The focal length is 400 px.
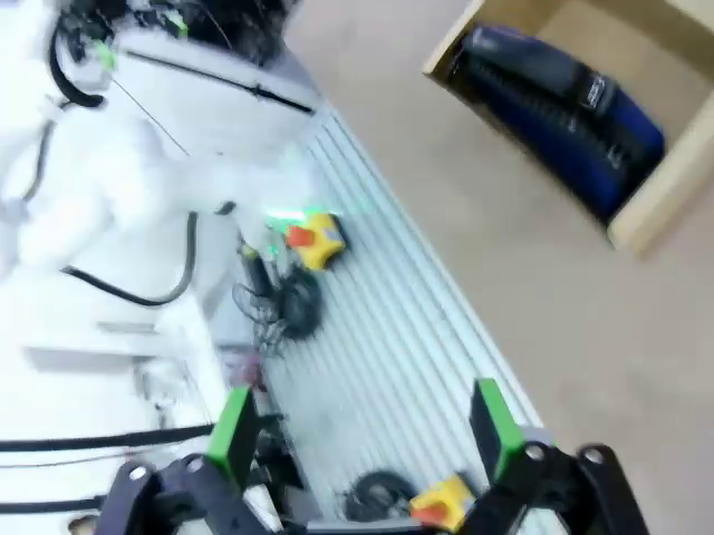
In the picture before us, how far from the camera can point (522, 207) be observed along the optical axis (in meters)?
0.358

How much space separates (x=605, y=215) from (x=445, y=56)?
20.0 centimetres

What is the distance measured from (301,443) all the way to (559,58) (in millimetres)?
819

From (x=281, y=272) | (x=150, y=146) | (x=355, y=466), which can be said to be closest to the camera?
(x=150, y=146)

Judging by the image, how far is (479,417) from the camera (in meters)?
0.122

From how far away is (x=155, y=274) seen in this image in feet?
5.056

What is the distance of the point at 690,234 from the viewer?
9.52 inches

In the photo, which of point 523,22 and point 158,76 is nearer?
point 523,22

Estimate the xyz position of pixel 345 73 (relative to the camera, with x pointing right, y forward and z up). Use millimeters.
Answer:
(-18, 549, 302)

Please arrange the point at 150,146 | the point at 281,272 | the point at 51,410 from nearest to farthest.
the point at 150,146 → the point at 281,272 → the point at 51,410

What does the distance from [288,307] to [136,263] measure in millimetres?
994

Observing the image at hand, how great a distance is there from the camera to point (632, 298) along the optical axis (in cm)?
27.9

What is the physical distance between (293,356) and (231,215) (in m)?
0.318

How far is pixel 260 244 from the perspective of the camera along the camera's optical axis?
81.4cm

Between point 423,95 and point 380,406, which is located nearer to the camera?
point 423,95

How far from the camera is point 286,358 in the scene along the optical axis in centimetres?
85.5

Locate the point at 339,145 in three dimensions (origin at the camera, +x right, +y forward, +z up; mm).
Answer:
(-34, 750, 251)

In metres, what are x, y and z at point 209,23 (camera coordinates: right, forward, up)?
(-1.009, 2.239, 1.711)

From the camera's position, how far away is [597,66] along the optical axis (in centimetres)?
29.4

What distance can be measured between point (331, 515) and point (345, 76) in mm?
812

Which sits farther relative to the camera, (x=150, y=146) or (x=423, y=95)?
(x=150, y=146)

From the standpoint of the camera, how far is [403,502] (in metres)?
0.574

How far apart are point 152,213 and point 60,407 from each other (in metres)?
0.919
